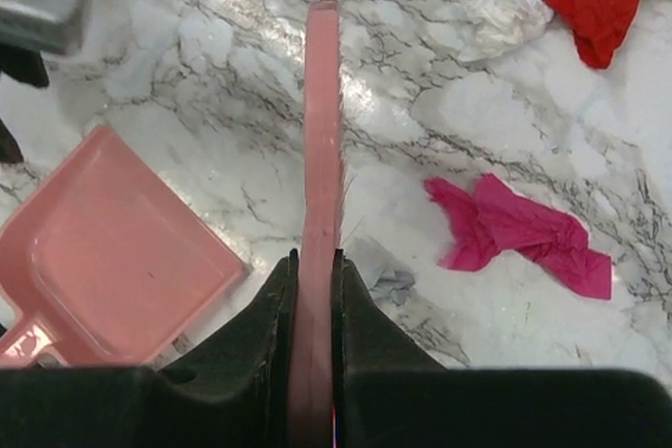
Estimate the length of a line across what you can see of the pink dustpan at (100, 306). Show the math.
Physical size ≈ 14.4 cm
Edge pixels: (11, 217), (153, 359)
Size in pixels = √((153 - 11)² + (359 - 217)²) = 201 px
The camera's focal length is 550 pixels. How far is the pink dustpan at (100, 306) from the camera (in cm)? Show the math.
Depth = focal length × physical size / size in pixels = 550 × 14.4 / 201 = 39.4 cm
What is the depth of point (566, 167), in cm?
32.7
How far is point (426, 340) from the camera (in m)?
0.34
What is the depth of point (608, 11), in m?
0.30
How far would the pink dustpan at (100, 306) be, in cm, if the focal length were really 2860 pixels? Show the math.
Depth = focal length × physical size / size in pixels = 2860 × 14.4 / 201 = 204.9 cm
